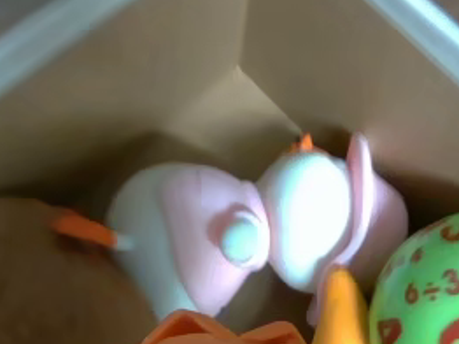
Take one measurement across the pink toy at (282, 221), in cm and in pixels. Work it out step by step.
Actual span ~ 9.4 cm
Edges: (116, 252), (402, 200)
Span in pixels = sqrt((402 - 116)**2 + (252 - 200)**2) = 291 px
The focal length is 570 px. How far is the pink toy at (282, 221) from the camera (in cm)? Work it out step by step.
Distance from the camera = focal length * actual span / span in pixels = 570 * 9.4 / 291 = 18.4 cm
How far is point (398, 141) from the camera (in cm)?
18.2
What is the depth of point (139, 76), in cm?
19.0
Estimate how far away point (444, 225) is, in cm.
15.2
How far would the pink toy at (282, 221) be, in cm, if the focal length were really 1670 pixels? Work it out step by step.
Distance from the camera = focal length * actual span / span in pixels = 1670 * 9.4 / 291 = 53.9 cm
